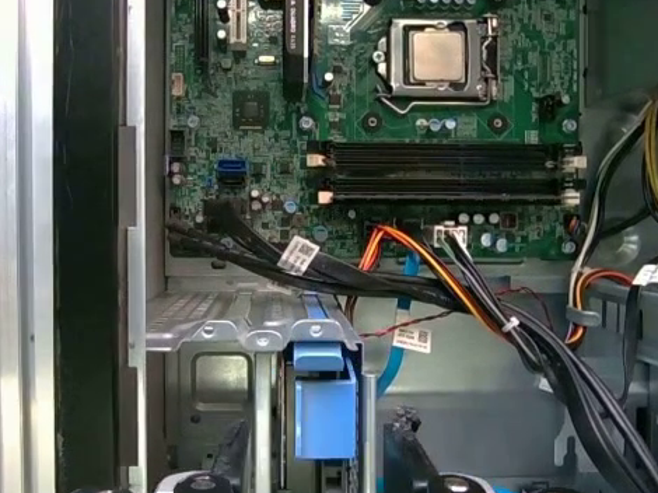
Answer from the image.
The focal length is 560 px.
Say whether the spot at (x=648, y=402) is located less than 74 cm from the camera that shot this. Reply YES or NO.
YES

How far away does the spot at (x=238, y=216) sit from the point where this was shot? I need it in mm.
268

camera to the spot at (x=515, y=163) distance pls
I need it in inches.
13.0

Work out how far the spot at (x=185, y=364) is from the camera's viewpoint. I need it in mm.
336

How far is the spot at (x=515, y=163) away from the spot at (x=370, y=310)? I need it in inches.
5.0

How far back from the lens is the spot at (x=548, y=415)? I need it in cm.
36.6

